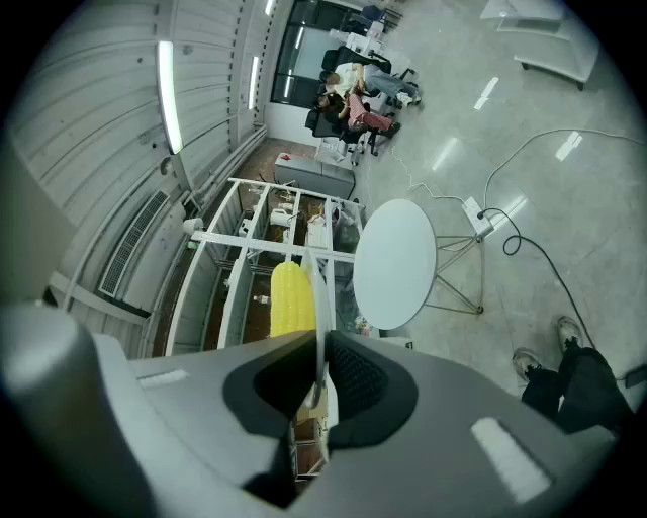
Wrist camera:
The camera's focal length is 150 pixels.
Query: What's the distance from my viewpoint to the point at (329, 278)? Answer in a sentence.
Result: It's roughly 1.41 m from the lens.
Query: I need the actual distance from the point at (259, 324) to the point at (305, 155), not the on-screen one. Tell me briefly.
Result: 4.24 m or so.
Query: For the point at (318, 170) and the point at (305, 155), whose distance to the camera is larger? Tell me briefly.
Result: The point at (305, 155).
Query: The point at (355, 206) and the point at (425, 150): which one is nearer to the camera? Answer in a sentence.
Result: The point at (425, 150) is in front.
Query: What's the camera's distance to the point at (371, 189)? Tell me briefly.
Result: Depth: 2.01 m.
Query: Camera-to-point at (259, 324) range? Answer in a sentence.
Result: I'd estimate 1.58 m.
